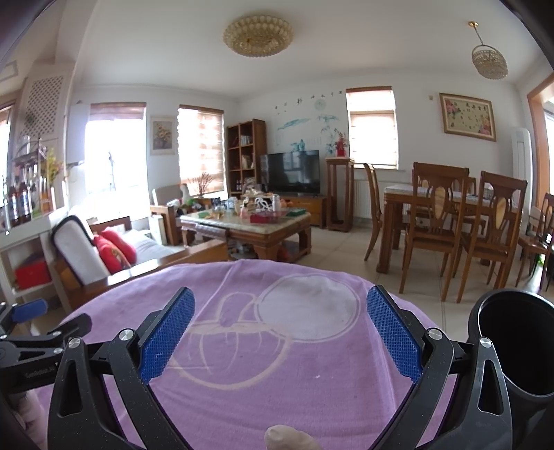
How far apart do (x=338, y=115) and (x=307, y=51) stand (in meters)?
1.278

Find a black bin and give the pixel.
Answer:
[516, 336]

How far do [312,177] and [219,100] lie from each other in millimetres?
2787

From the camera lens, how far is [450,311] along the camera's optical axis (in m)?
1.154

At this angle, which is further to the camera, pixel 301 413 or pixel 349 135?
pixel 349 135

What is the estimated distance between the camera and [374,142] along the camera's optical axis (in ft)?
10.232

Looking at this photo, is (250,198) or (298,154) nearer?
(250,198)

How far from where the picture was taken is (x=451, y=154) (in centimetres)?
236.3

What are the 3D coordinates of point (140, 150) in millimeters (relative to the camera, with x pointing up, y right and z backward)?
(1368, -2300, -2901)

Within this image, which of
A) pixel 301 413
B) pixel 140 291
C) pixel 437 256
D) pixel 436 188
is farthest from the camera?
pixel 437 256

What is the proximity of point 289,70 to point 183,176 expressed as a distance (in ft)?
9.169

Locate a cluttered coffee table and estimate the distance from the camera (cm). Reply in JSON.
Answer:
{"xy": [249, 225], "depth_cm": 195.8}

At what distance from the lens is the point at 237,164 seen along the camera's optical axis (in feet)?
14.609

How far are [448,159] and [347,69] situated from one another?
229.7cm

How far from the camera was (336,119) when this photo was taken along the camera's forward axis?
333.8cm

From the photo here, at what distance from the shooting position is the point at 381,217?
2.082 meters

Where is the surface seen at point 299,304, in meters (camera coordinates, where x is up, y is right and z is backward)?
(-0.109, 0.033, -0.308)

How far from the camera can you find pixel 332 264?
2127mm

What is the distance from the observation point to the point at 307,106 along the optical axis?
3.546 m
